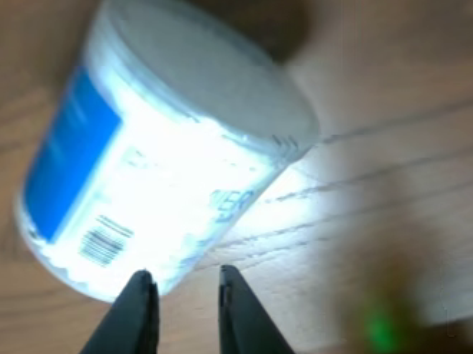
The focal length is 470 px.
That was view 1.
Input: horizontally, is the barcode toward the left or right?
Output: left
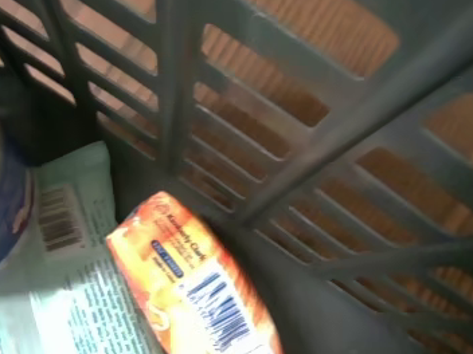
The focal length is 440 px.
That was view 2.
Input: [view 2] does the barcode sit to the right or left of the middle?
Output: left
